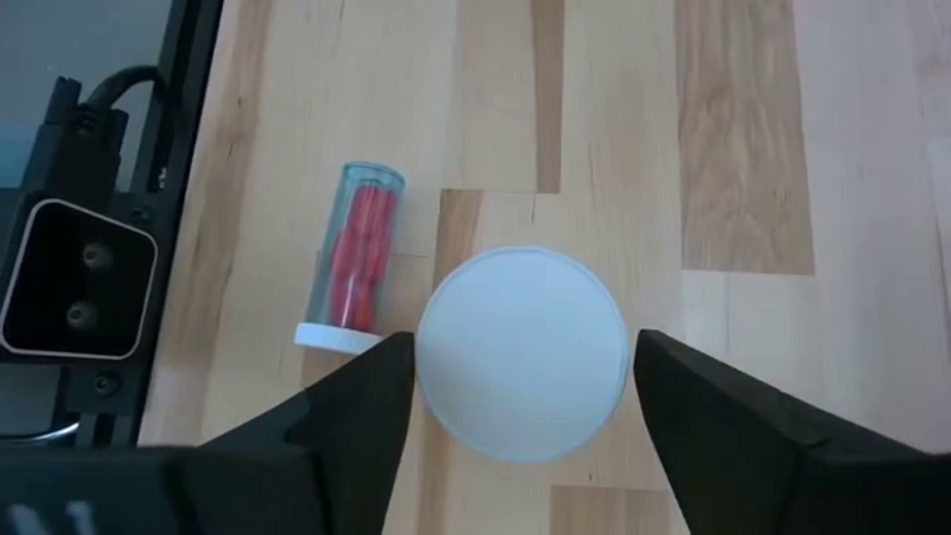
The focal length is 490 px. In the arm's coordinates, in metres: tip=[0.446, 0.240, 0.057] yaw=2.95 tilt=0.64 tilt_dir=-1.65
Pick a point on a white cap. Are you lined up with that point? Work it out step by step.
White cap: at (519, 354)
Spot straight below the gripper: (528, 351)
Offset right in the picture ≈ -0.002 m
Offset up in the picture ≈ -0.002 m
Picture right, in the arm's axes = (cos(yaw), sin(yaw)) = (cos(2.95), sin(2.95)) = (-0.982, 0.190)
Picture up, in the arm's axes = (-sin(yaw), cos(yaw)) = (-0.190, -0.982)
Move = offset right * picture right + offset up * picture up = -0.002 * (-0.982, 0.190) + (-0.002) * (-0.190, -0.982) = (0.002, 0.002) m
Goal = tip + move = (0.446, 0.240) + (0.002, 0.002) = (0.448, 0.242) m
Length of the move = sqrt(0.002^2 + 0.002^2) = 0.003 m
Lined up (within 0.02 m)? 0.003 < 0.02, so yes
